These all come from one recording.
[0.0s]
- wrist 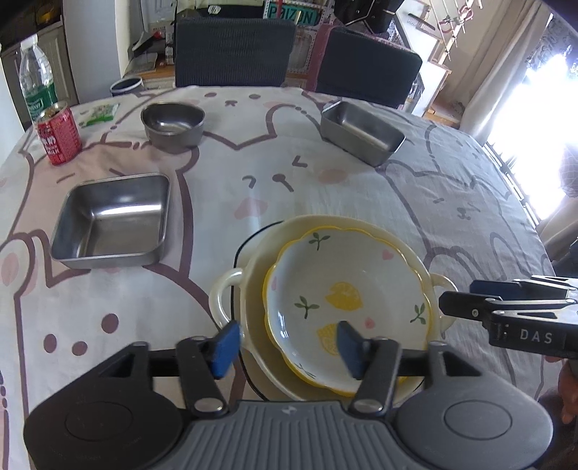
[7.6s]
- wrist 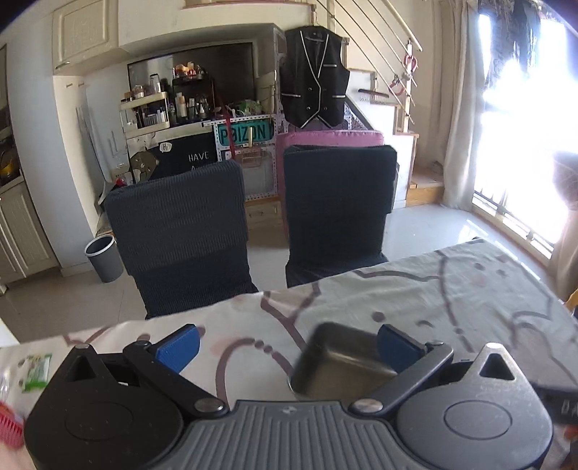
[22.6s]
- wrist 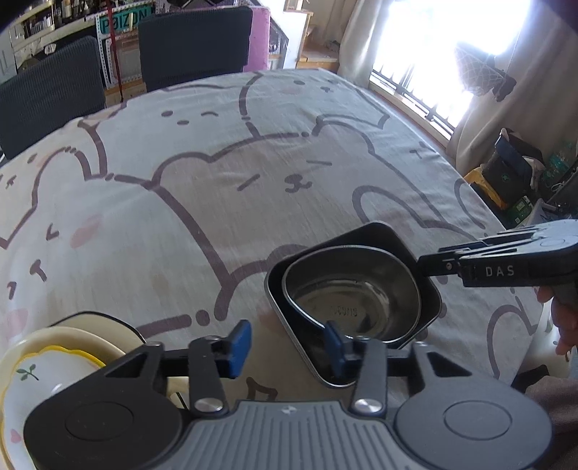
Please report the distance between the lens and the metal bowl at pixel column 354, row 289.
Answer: 221 mm.
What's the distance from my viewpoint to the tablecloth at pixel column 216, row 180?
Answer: 309 mm.
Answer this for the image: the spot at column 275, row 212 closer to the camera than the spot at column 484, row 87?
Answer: Yes.
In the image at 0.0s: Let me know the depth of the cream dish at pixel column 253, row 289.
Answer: 210 mm.
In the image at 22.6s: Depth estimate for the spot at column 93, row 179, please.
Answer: 279 mm.
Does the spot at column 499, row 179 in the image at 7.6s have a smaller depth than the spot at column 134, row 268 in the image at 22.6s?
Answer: No.
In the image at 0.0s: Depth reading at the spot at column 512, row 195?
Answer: 527 mm.
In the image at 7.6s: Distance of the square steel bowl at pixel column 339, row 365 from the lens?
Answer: 327 mm.
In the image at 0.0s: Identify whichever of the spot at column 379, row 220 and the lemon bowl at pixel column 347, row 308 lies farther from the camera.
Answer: The spot at column 379, row 220.
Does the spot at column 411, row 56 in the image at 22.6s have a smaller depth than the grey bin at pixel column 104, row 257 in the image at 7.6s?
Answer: No.
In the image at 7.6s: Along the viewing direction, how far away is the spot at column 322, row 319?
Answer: 389 mm.
